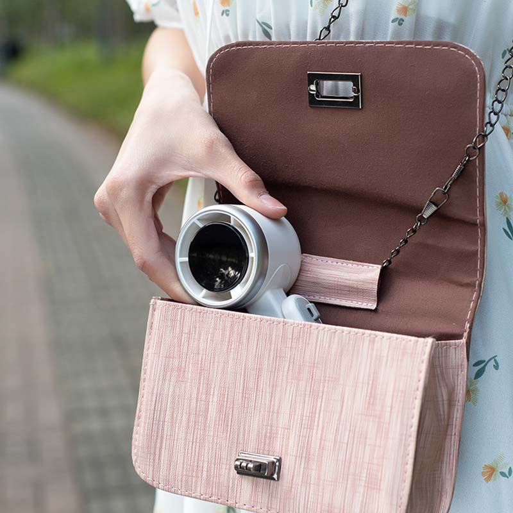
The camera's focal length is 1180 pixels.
The real width of the handbag flap near (368, 167) is roughly 14.1 cm.
From the image, the width of the pink fabric loop near (338, 282) is estimated at 2.7 cm.
The distance from the pink fabric loop near (338, 282) to the handbag flap near (368, 167) is 7.2 cm.
Lengthwise, the handbag flap near (368, 167) comes in at around 19.8 cm.
The actual length of the metal clasp near (335, 81) is close to 3.1 cm.
